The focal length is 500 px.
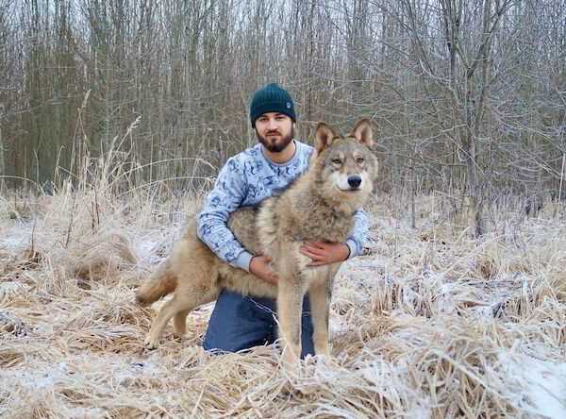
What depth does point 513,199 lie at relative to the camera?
21.8 feet

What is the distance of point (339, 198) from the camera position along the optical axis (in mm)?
3188

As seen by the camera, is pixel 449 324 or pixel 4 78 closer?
pixel 449 324

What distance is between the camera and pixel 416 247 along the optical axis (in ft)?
17.5

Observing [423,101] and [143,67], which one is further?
[143,67]

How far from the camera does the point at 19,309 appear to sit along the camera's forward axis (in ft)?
13.1

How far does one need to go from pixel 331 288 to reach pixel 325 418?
124cm

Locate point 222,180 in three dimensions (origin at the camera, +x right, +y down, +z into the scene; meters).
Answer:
(-0.45, -0.21, 3.70)

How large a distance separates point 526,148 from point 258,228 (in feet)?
18.0

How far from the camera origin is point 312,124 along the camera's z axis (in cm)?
924

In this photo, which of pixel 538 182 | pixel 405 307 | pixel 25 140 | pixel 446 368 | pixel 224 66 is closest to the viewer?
pixel 446 368

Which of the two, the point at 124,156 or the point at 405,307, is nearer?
the point at 405,307

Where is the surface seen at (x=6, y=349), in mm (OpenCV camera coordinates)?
(-1767, 894, 3191)

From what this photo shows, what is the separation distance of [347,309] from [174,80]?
27.3ft

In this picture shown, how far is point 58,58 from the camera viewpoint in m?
12.3

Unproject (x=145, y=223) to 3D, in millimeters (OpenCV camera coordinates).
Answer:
(-1803, 180, 6570)

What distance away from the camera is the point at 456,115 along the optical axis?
20.4ft

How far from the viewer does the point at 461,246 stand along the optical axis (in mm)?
5047

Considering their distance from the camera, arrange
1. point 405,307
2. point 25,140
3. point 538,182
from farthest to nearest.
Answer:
point 25,140
point 538,182
point 405,307

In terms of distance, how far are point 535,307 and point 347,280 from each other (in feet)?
5.82

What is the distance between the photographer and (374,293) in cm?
409

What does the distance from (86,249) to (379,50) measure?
5.27m

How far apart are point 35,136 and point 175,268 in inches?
443
